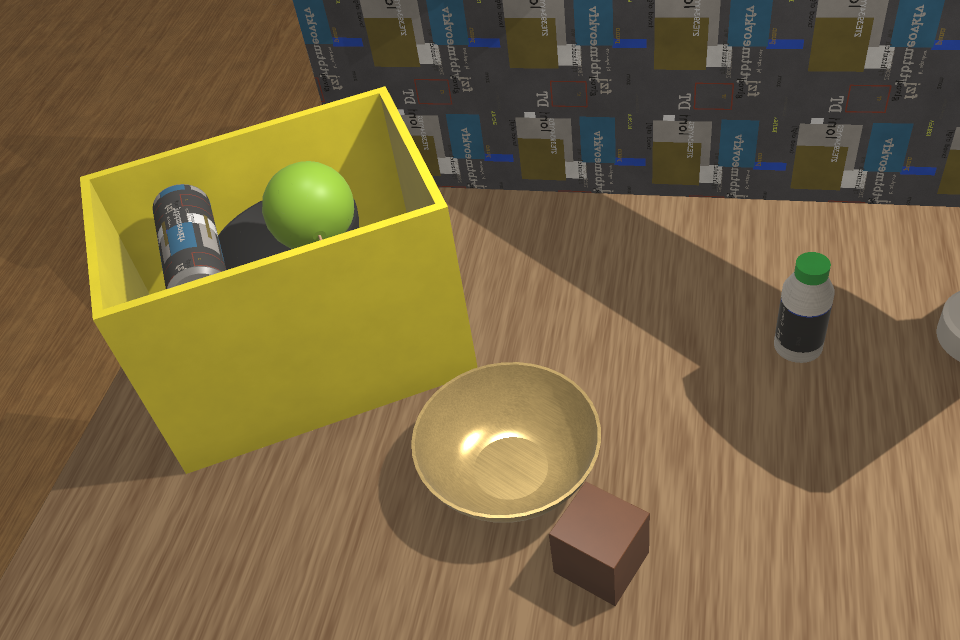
the bowl seen at [506, 441] depth from viewpoint - 91.2 centimeters.
the spot at [595, 495] depth from viewpoint - 79.2 centimeters.
the block seen at [600, 542] depth from viewpoint - 76.3 centimeters.
the can seen at [186, 235] depth from viewpoint - 85.2 centimeters.
the bottle seen at [805, 309] depth from viewpoint - 88.5 centimeters.
